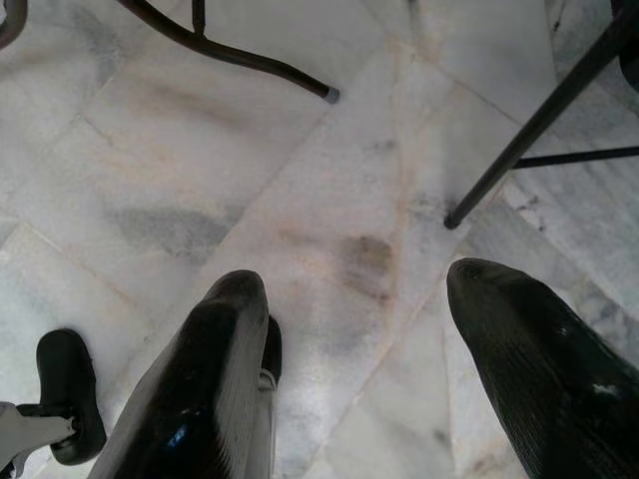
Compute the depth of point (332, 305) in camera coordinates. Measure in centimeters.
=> 64.4 cm
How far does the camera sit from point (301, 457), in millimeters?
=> 616 mm
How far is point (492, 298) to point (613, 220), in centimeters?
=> 78.0 cm
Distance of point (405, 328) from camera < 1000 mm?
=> yes
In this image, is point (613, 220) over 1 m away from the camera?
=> no
